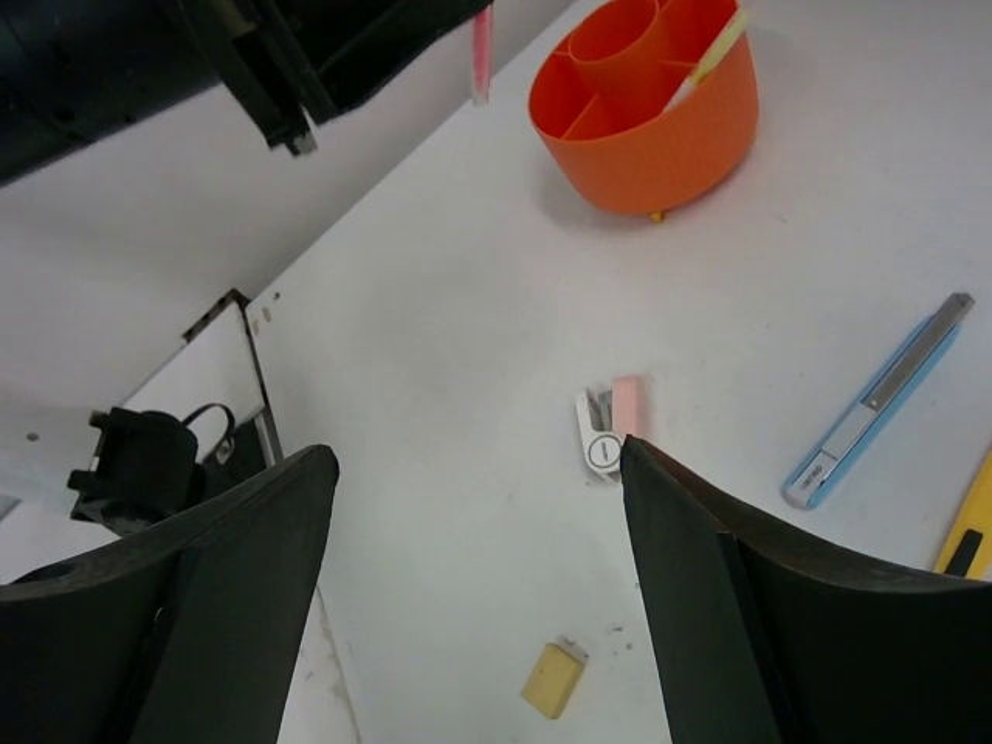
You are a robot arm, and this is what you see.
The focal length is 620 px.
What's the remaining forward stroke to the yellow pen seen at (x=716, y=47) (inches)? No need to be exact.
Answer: That'd be 11 in.
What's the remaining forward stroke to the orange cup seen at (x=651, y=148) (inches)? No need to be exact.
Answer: That'd be 11 in.
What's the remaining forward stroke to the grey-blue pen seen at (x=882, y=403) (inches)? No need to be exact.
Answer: That'd be 4 in.
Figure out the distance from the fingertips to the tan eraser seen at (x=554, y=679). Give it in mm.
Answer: Close to 236 mm.
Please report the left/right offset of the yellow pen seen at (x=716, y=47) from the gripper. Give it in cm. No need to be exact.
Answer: Just about 13 cm to the right.
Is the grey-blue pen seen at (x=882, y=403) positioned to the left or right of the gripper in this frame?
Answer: Going by the photo, right.
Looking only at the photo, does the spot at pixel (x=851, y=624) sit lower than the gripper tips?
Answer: Yes.
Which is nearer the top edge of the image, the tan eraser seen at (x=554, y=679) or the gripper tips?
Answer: The gripper tips are nearer the top of the image than the tan eraser seen at (x=554, y=679).
